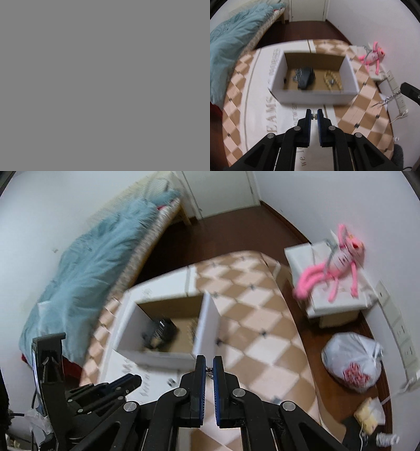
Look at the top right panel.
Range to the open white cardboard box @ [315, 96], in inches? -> 6.6 inches
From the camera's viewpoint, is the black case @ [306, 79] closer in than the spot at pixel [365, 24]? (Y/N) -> Y
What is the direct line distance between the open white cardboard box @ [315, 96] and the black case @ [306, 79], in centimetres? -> 4.8 centimetres
